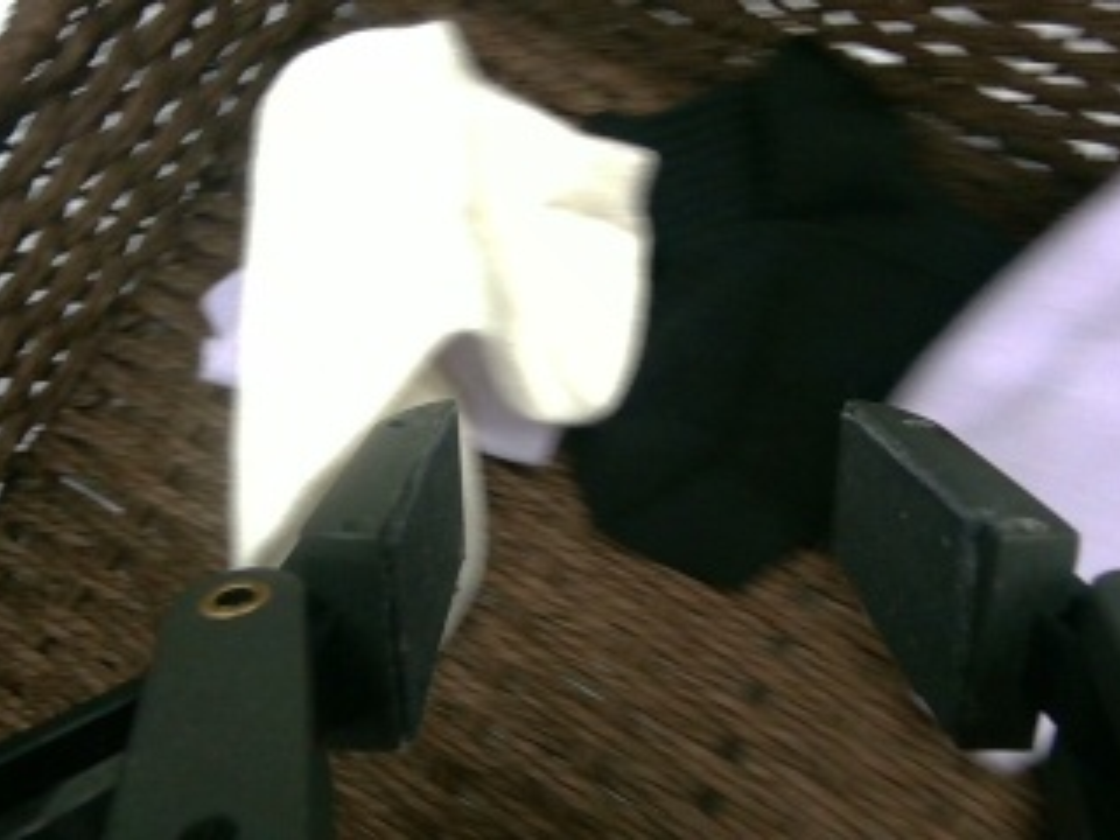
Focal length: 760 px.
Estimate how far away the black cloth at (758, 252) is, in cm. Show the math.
Real size ≈ 11.7 cm
Edges: (589, 505), (870, 86)
Apparent size = √((870 - 589)² + (505 - 86)²) = 505 px
Depth = focal length × real size / apparent size = 760 × 11.7 / 505 = 17.6 cm
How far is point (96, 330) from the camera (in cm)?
19.7
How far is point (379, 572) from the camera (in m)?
0.07
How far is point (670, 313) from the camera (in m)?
0.17
